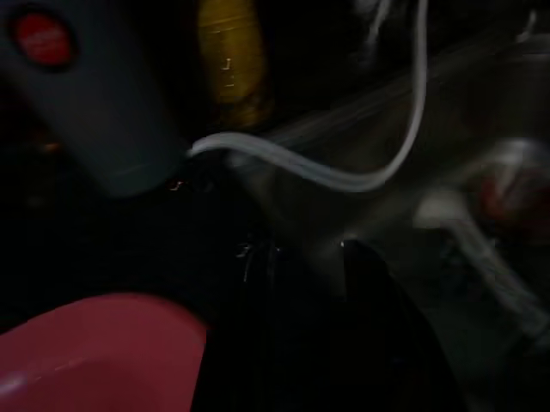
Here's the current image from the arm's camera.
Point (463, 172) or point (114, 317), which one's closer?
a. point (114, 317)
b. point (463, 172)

a

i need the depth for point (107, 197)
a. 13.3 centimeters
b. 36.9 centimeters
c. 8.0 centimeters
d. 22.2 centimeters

b

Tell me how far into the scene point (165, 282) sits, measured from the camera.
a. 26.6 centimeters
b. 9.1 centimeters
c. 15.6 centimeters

a

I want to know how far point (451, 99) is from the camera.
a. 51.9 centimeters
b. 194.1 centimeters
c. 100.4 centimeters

a

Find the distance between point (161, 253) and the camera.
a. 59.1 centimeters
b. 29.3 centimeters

b

